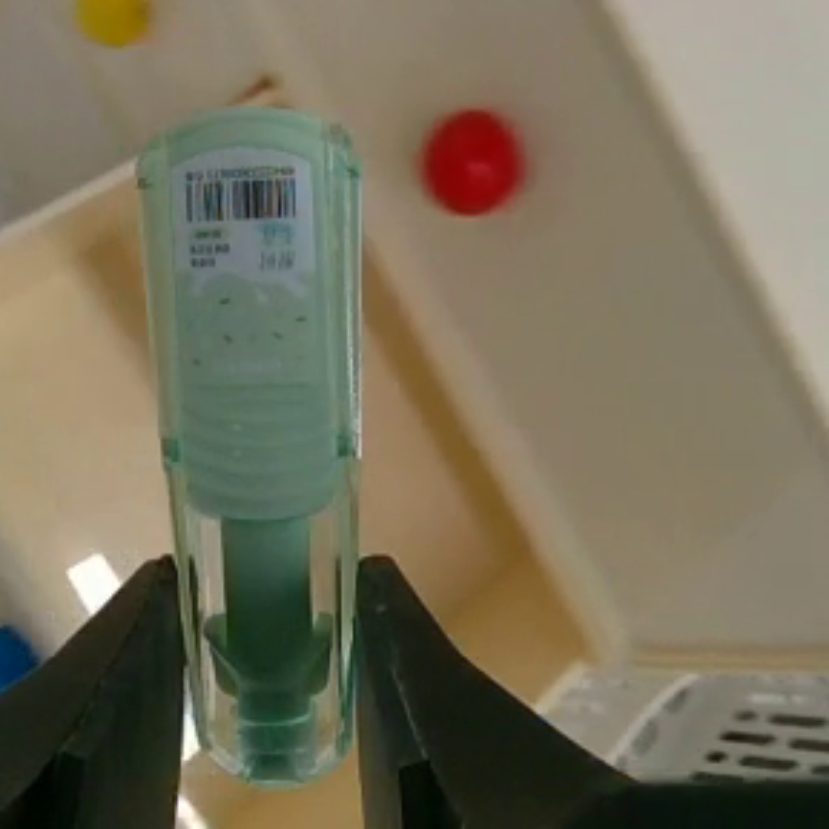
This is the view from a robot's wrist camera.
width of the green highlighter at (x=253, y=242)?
2.4 cm
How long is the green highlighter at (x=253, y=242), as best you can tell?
8.4 cm
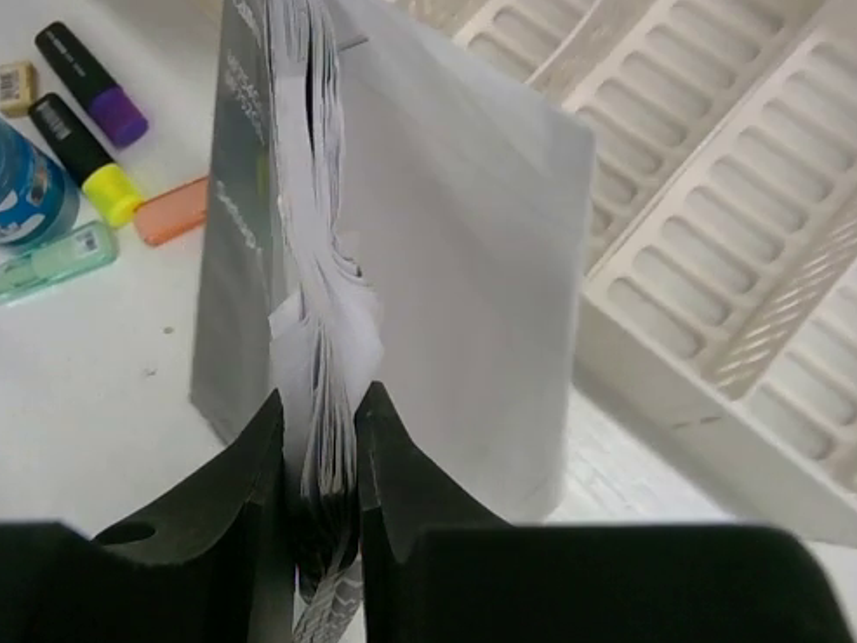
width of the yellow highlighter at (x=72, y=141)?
2.7 cm
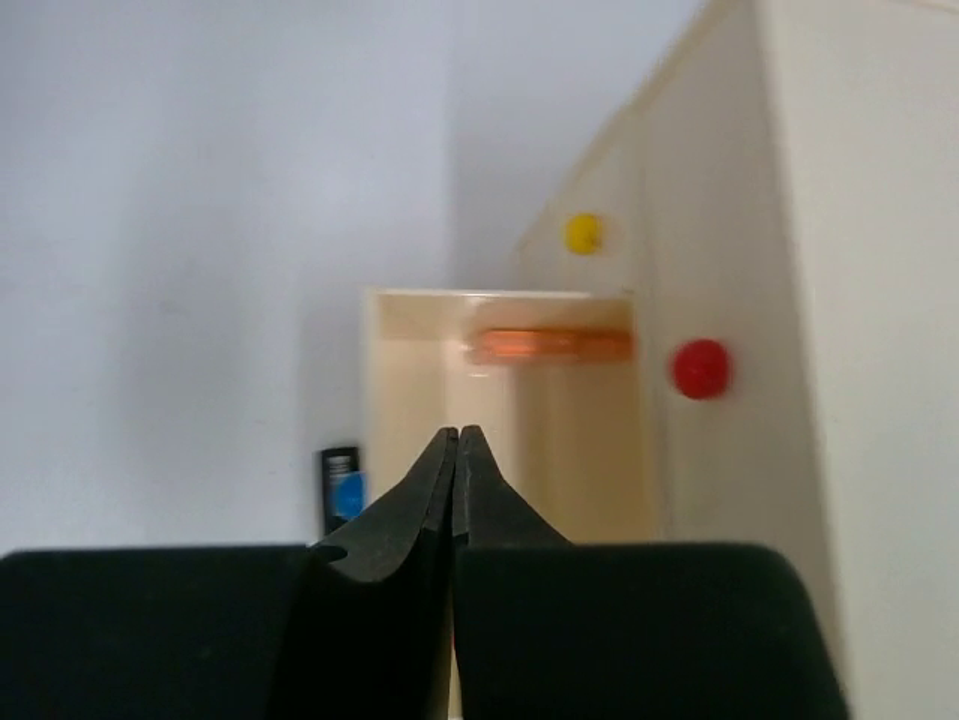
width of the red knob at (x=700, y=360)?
1.7 cm
